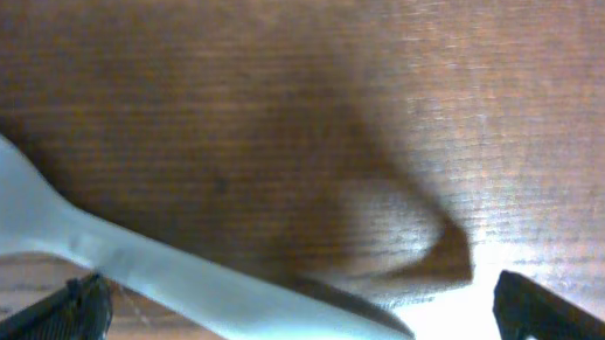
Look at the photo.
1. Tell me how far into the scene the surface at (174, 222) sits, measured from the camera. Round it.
10 centimeters
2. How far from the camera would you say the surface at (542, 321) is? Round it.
8 centimeters
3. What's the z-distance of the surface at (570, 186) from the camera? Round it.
11 centimeters
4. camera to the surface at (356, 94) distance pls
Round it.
10 centimeters
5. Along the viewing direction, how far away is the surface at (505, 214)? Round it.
11 centimeters
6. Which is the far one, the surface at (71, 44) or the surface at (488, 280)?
the surface at (488, 280)
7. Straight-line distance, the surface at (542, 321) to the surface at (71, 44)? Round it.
12 centimeters
